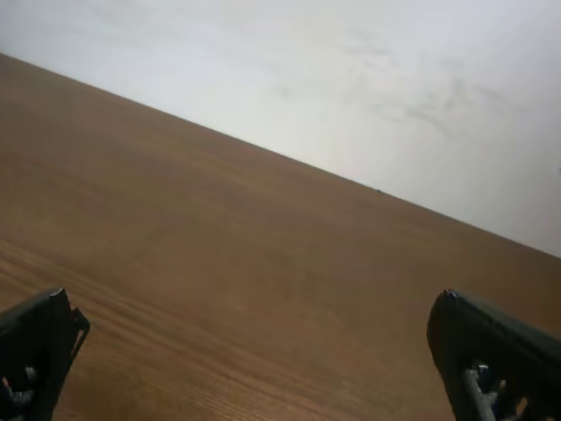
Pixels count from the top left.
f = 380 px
Camera-to-spot at pixel 546,174 range?
Around 58 cm.

I'm wondering how far the spot at pixel 417,239 is from the spot at pixel 494,136.
Around 19 cm.

Is the spot at pixel 417,239 less than 80 cm out from the lens? Yes or no?
Yes.

